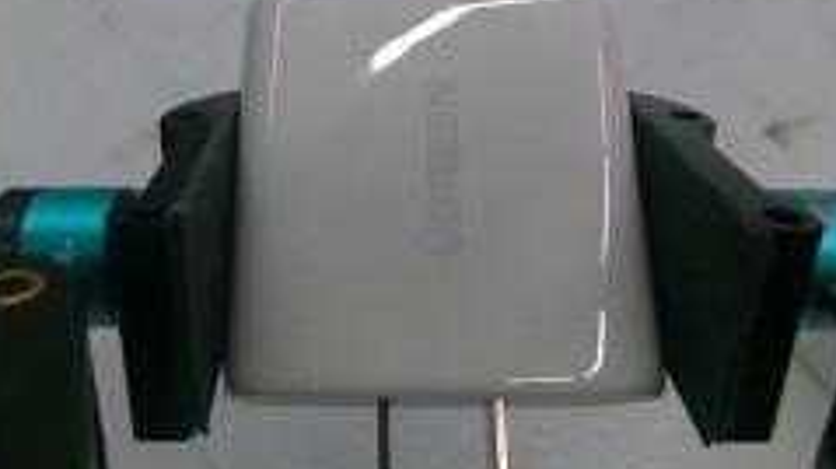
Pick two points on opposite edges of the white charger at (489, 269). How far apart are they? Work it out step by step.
True size ~ 4.9 cm
Opposite edges: (237, 265), (646, 273)
Size in pixels = sqrt((646 - 237)**2 + (273 - 265)**2) = 409 px
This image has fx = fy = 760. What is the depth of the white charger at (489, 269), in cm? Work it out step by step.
Depth = focal length * true size / size in pixels = 760 * 4.9 / 409 = 9.1 cm
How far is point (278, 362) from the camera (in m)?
0.089
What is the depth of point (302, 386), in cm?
8.8
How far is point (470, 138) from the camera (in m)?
0.096
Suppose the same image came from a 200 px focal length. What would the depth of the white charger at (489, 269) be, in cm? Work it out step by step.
Depth = focal length * true size / size in pixels = 200 * 4.9 / 409 = 2.4 cm
